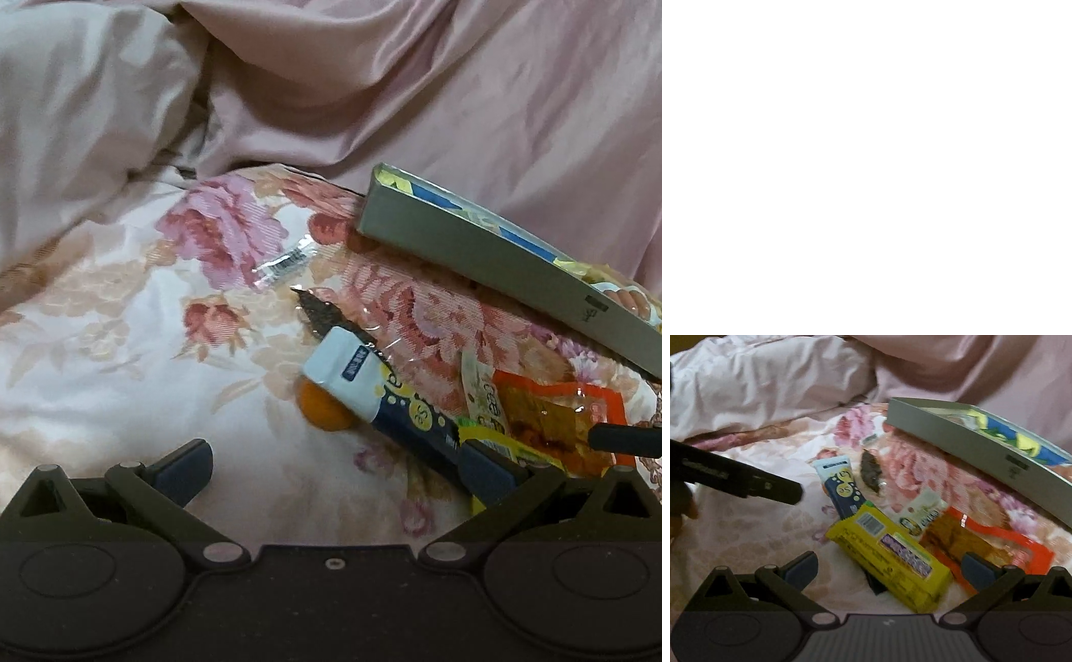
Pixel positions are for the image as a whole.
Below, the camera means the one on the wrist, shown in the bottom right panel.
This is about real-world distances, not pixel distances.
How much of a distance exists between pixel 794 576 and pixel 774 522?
13.7cm

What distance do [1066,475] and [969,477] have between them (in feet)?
0.353

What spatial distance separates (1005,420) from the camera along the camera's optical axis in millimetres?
368

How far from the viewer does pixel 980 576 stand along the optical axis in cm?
9.8

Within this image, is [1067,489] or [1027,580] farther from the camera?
[1067,489]

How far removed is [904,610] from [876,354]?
0.469 m

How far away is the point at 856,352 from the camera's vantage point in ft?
1.282

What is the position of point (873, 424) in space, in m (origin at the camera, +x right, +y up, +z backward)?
(0.002, 0.119, -0.350)

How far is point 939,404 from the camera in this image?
34.9 cm

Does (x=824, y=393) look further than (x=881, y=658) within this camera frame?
Yes

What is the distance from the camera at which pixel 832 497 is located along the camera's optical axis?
225 millimetres

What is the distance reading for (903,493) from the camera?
0.271 meters

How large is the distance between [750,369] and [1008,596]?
43.2 cm

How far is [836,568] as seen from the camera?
18.4 centimetres

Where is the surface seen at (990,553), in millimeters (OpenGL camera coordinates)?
(110, -51, -181)

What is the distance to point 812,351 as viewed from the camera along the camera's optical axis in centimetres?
34.7

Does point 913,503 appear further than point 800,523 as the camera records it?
Yes
